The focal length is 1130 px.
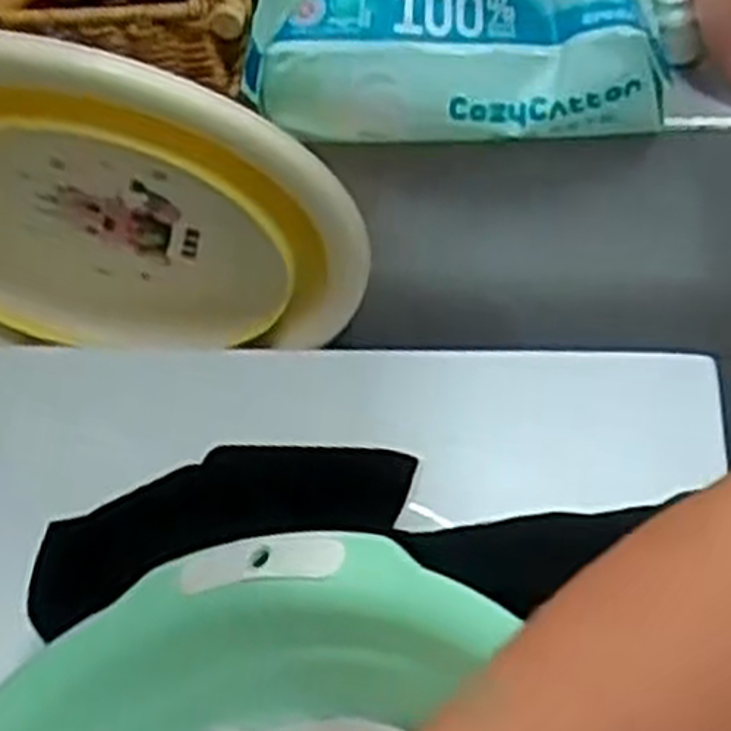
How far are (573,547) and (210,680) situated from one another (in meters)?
0.184

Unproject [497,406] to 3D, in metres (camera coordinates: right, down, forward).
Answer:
(0.079, 0.025, 0.677)

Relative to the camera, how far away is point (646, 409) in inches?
26.24

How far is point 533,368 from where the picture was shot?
2.149ft

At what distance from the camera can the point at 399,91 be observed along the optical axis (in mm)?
536

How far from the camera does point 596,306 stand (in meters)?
0.665

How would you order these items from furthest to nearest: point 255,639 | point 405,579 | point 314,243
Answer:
point 314,243 > point 255,639 > point 405,579

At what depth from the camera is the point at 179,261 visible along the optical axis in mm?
649

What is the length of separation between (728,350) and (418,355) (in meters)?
0.190

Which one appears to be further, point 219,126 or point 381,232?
point 381,232

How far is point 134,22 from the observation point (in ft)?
1.819

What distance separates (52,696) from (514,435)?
1.024ft

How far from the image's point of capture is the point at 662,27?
563 millimetres

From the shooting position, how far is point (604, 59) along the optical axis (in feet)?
1.688

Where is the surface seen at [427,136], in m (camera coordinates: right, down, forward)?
(0.031, -0.113, 0.562)

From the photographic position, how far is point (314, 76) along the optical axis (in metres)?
0.538

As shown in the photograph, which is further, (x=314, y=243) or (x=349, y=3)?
(x=314, y=243)

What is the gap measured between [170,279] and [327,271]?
10.8cm

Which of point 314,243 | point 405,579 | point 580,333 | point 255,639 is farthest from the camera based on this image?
point 580,333

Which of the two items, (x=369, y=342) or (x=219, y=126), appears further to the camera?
(x=369, y=342)

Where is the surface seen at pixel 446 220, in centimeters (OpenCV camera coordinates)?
(4.4, -7.9, 61.9)

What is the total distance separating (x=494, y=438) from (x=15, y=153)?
31.6 centimetres

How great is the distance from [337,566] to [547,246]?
0.804ft
